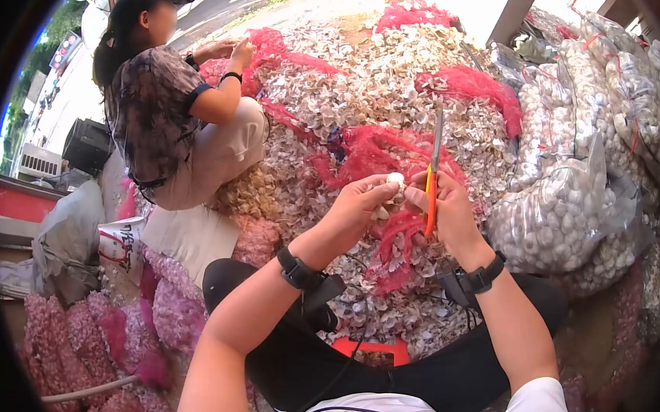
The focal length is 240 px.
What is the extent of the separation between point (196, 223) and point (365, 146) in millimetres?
702

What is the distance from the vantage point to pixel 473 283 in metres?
0.270

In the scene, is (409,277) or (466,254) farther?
(409,277)

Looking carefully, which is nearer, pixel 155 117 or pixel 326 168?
pixel 155 117

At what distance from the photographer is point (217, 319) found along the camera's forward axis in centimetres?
29.4

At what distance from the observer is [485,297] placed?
0.266 meters

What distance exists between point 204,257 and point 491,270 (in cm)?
84.7

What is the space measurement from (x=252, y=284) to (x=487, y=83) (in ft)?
4.048

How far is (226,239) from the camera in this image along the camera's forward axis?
0.755m

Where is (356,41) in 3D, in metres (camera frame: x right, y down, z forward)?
(0.118, -0.870, 1.009)

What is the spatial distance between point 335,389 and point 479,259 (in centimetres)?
35.4

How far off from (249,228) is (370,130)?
1.709ft

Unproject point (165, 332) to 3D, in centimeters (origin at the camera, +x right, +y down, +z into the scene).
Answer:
(-75.1, 53.9, 74.5)

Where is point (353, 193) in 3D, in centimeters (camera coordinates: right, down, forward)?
(3.4, -1.8, 33.8)

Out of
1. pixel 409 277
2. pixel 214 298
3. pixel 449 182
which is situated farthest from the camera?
pixel 409 277

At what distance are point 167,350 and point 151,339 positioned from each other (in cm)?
9.9

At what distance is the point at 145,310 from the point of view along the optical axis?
0.774 meters

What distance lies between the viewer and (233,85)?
0.574 meters

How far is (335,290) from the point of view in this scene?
321mm

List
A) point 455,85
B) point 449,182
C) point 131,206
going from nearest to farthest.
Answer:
point 449,182 → point 455,85 → point 131,206

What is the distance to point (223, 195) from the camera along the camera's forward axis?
840 millimetres

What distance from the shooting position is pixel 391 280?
2.310 ft

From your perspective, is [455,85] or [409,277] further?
[455,85]
